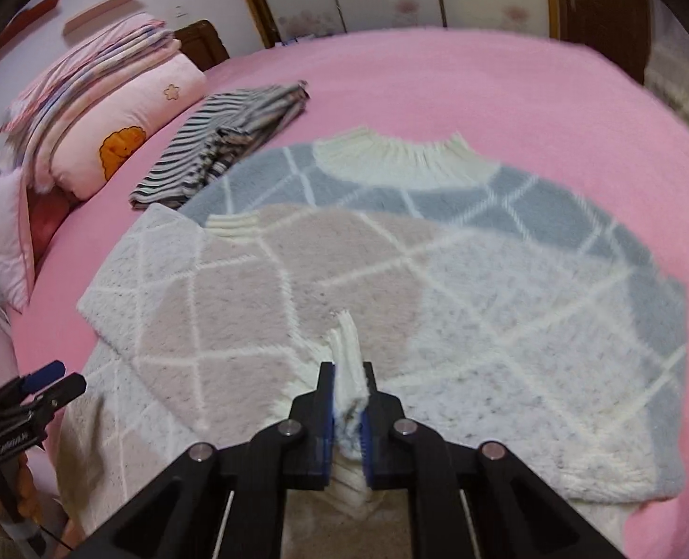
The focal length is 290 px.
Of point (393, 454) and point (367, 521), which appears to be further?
point (367, 521)

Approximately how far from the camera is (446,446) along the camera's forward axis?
0.214 ft

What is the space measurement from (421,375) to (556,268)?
0.114m

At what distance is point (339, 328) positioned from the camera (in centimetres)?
14.3

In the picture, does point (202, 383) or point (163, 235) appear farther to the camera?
point (163, 235)

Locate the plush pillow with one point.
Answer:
(121, 127)

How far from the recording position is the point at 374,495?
0.104 meters

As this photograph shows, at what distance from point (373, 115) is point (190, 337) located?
0.329 meters

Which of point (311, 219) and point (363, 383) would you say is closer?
point (363, 383)

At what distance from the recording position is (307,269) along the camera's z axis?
0.179 meters

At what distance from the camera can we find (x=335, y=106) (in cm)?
38.0

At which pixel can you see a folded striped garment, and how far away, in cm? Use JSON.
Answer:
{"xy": [220, 144], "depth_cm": 31.0}

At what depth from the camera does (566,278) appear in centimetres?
14.2

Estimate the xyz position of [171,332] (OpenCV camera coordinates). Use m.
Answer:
(-0.119, 0.035, 0.171)

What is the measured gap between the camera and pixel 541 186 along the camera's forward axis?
18.8cm

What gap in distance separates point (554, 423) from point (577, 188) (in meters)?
0.202

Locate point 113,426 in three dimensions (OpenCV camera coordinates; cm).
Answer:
(-19.6, 12.0, 16.0)

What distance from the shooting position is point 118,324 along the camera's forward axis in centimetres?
19.1

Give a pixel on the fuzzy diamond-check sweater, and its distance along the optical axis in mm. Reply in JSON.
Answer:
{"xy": [437, 261], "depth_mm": 162}

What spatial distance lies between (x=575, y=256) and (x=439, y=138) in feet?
0.592

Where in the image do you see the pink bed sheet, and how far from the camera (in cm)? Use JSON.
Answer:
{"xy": [437, 78], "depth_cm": 38.5}
